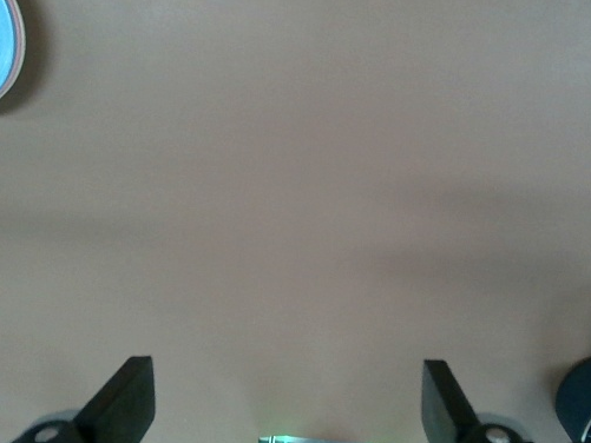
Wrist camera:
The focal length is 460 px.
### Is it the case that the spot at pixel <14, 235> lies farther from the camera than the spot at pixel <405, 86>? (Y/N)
Y.

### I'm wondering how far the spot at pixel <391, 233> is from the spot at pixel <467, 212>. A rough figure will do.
Around 103 millimetres.

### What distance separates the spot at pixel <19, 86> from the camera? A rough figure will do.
Around 570 millimetres.

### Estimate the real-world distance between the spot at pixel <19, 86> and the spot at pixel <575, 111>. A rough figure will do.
Around 681 millimetres.

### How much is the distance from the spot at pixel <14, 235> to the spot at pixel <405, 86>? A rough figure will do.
Around 549 millimetres.

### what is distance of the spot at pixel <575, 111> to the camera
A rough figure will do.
Around 530 millimetres.

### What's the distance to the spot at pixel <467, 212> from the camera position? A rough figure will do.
Around 580 millimetres.

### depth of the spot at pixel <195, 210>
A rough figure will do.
Around 605 millimetres.

